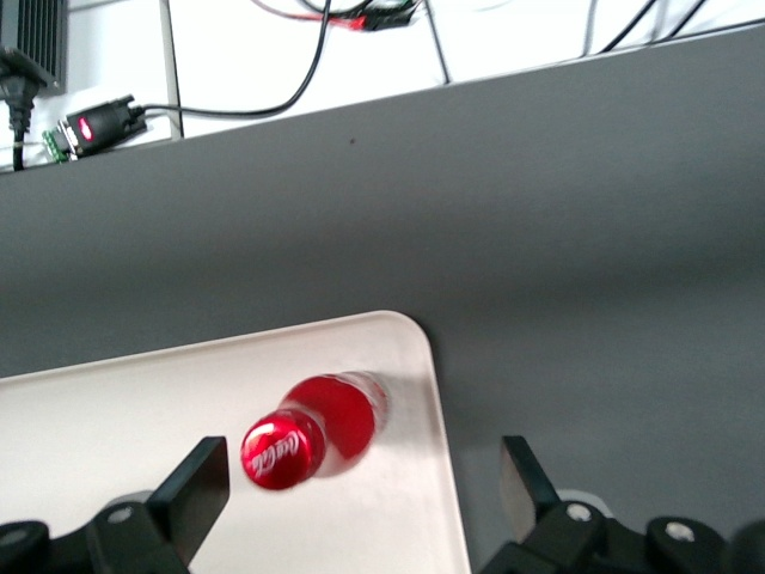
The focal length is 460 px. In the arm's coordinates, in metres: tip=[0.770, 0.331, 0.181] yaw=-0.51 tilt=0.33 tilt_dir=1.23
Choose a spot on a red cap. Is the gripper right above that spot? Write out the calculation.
Red cap: at (283, 449)
Where the gripper would land: (381, 421)
Gap right in the image ≈ -0.028 m
Gap up in the image ≈ -0.002 m
Image right, in the arm's axes = (cos(yaw), sin(yaw)) = (cos(-0.51), sin(-0.51)) = (0.873, -0.488)
Image up, in the arm's axes = (-sin(yaw), cos(yaw)) = (0.488, 0.873)
Move = gap right × image right + gap up × image up = -0.028 × (0.873, -0.488) + (-0.002) × (0.488, 0.873) = (-0.025, 0.012) m
Target = tip + move = (0.770, 0.331) + (-0.025, 0.012) = (0.745, 0.343) m
Length of the move = √((-0.025)² + 0.012²) = 0.028 m
Lined up (within 0.02 m)? 0.028 ≥ 0.02, so no
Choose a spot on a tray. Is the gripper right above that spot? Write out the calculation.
Tray: at (121, 419)
Where the gripper would land: (381, 421)
Gap right in the image ≈ -0.205 m
Gap up in the image ≈ -0.005 m
Image right, in the arm's axes = (cos(yaw), sin(yaw)) = (cos(-0.51), sin(-0.51)) = (0.873, -0.488)
Image up, in the arm's axes = (-sin(yaw), cos(yaw)) = (0.488, 0.873)
Move = gap right × image right + gap up × image up = -0.205 × (0.873, -0.488) + (-0.005) × (0.488, 0.873) = (-0.181, 0.096) m
Target = tip + move = (0.770, 0.331) + (-0.181, 0.096) = (0.589, 0.427) m
Length of the move = √((-0.181)² + 0.096²) = 0.205 m
Lined up (within 0.02 m)? 0.205 ≥ 0.02, so no
